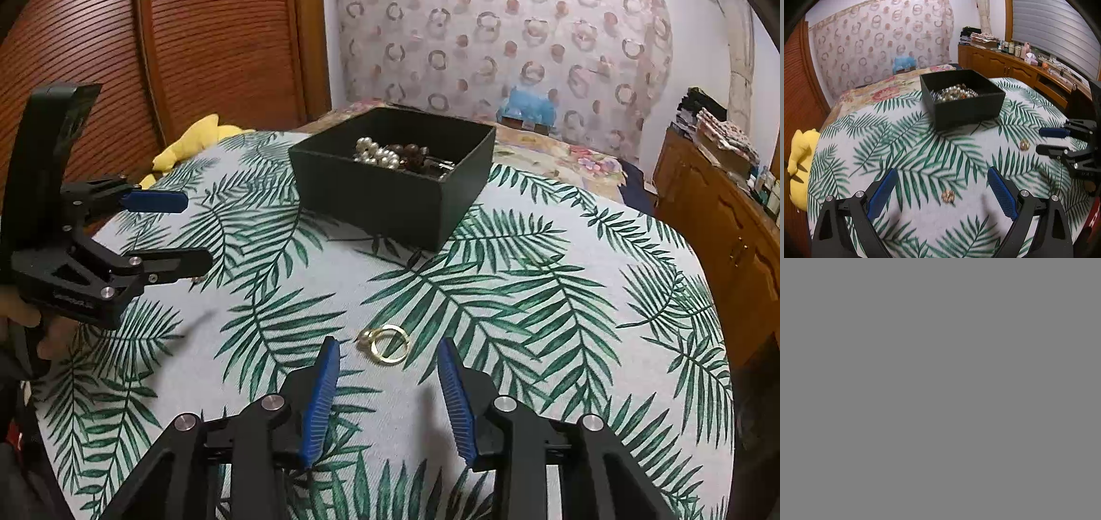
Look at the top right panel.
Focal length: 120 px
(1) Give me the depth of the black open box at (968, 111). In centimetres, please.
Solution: The black open box at (968, 111) sits 18.5 centimetres from the camera.
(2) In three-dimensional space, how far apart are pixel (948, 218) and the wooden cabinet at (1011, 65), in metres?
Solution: The distance separating pixel (948, 218) and the wooden cabinet at (1011, 65) is roughly 1.497 metres.
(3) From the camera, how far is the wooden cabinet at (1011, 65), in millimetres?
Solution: The camera is separated from the wooden cabinet at (1011, 65) by 1046 millimetres.
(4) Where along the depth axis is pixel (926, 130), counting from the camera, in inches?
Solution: In this image, the depth of pixel (926, 130) is roughly 8.0 inches.
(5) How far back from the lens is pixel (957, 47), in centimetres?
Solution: From where the picture was taken, pixel (957, 47) is about 179.9 centimetres away.
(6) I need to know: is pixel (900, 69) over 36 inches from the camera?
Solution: Yep.
